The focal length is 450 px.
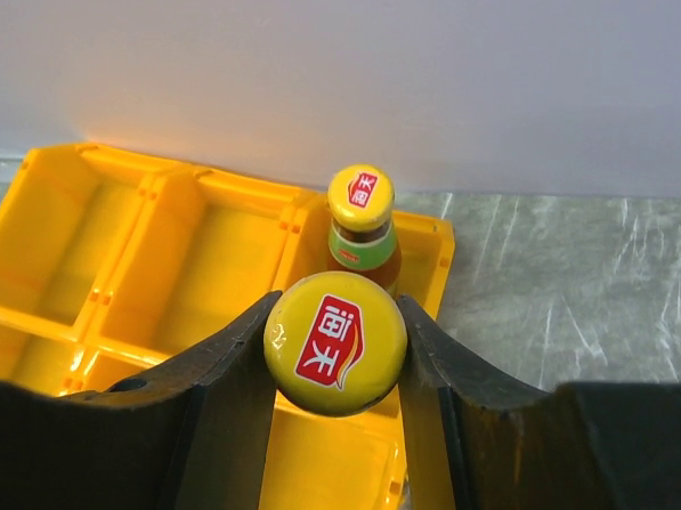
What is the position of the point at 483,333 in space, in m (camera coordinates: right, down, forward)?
(0.123, 0.068, 0.384)

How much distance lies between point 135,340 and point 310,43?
0.268m

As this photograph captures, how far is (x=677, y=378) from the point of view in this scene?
359mm

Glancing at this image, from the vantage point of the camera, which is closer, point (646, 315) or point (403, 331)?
point (403, 331)

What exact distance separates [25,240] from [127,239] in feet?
0.374

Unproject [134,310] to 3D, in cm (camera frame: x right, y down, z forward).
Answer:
(-16.4, 4.4, 36.2)

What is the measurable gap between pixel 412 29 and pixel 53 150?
0.327 metres

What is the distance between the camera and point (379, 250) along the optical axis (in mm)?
256

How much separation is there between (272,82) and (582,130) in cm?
22.8

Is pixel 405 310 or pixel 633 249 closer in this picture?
pixel 405 310

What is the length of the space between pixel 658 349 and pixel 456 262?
0.596 ft

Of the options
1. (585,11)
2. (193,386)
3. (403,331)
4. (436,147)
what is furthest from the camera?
(436,147)

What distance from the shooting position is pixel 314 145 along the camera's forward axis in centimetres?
38.1

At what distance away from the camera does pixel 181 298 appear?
0.414 m

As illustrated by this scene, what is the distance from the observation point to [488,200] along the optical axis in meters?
0.418

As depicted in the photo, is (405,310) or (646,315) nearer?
(405,310)

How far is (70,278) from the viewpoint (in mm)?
431

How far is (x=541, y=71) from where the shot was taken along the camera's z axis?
272mm

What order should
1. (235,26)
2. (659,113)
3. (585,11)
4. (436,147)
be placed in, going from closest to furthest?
(585,11), (235,26), (659,113), (436,147)

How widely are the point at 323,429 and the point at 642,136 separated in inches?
13.17

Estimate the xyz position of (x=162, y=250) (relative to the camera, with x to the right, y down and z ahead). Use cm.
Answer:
(-15.0, -0.4, 38.2)

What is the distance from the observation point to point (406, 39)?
26.3 centimetres

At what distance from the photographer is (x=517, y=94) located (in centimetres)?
29.4
